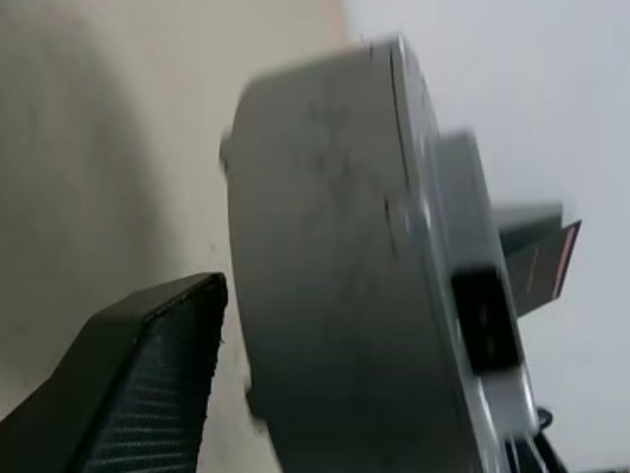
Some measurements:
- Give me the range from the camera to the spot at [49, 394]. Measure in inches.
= 2.8
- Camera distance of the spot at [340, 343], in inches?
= 3.2
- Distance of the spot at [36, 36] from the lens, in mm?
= 162
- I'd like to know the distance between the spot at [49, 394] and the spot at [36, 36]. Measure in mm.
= 117
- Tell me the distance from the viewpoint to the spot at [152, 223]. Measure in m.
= 0.195
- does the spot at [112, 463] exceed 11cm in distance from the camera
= No.
